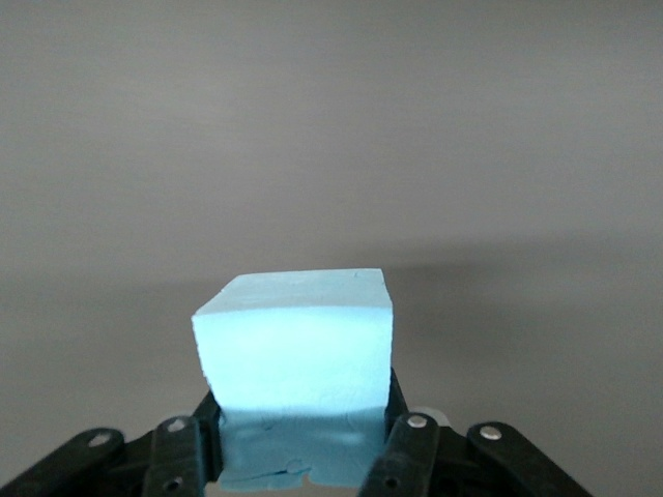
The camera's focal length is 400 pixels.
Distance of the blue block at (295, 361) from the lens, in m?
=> 0.117 meters
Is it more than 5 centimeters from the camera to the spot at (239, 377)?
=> yes
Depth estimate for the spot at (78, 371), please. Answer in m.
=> 0.355 meters
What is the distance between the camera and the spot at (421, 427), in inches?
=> 4.4 inches
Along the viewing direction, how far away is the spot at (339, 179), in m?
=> 0.325 meters
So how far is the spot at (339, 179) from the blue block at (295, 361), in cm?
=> 22.7 centimeters
